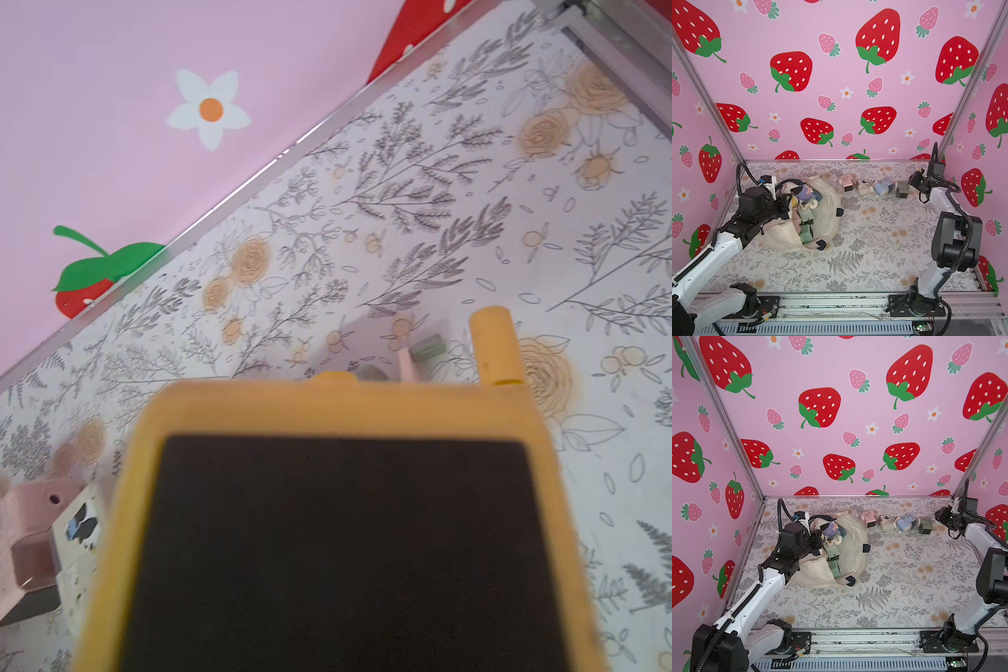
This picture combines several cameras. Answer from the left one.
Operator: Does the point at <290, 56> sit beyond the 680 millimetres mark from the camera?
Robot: no
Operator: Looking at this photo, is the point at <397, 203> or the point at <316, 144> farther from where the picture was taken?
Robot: the point at <316, 144>
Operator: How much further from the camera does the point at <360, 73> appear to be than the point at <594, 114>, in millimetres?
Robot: 84 millimetres
